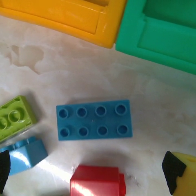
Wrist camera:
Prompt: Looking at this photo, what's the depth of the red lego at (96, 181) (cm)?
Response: About 12.1 centimetres.

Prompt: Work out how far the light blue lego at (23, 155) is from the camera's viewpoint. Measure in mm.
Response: 132 millimetres.

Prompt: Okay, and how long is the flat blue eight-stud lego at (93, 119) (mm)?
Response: Around 63 millimetres long.

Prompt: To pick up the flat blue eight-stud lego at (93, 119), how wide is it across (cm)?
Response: It's about 3.0 centimetres across.

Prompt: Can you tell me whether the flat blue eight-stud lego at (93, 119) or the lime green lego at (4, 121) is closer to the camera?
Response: The flat blue eight-stud lego is closest.

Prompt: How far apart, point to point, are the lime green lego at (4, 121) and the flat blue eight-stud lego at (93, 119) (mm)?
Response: 93 millimetres

